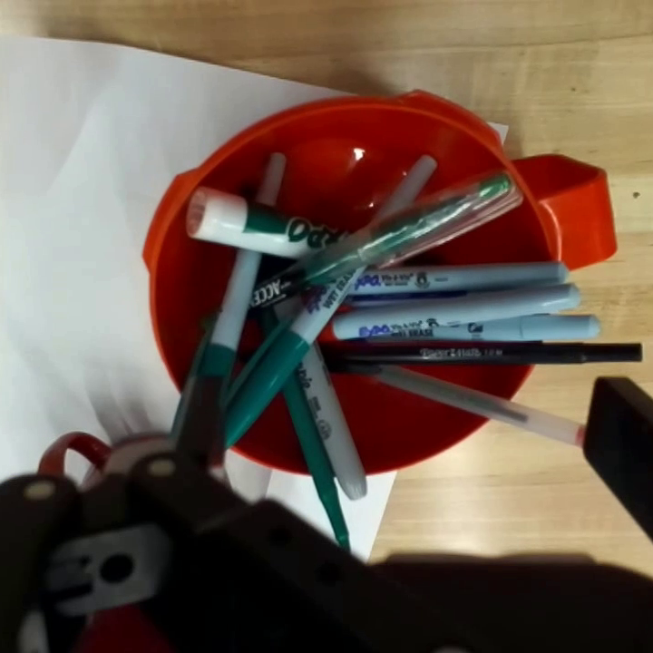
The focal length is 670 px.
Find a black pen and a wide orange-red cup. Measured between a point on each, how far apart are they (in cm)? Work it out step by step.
Black pen: pixel (492, 352), depth ≈ 23.3 cm
Wide orange-red cup: pixel (351, 141), depth ≈ 27.4 cm
Gap in the image plane ≈ 9.6 cm
Depth gap = 27.4 - 23.3 = 4.1 cm
Straight-line distance = √(gap in the image plane² + depth gap²) = √(9.6² + 4.1²) = 10.4 cm
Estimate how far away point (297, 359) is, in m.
0.241
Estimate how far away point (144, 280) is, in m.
0.306
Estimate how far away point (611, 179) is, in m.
0.291
